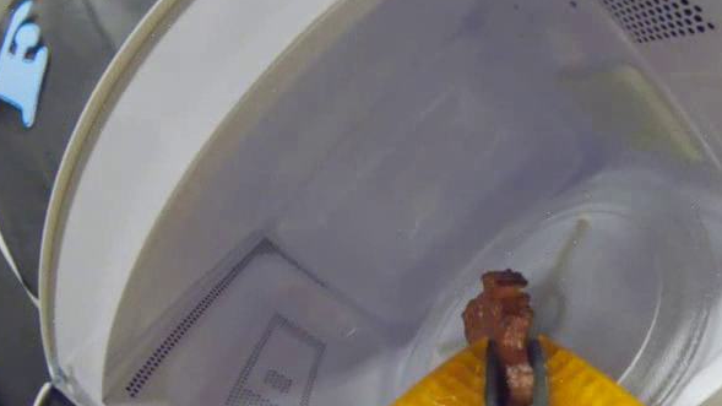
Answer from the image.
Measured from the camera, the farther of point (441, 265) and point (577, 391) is point (441, 265).
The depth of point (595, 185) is 0.26 m.
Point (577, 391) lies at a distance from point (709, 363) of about 0.08 m.
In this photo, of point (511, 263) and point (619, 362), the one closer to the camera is point (619, 362).
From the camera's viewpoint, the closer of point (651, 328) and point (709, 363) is point (709, 363).
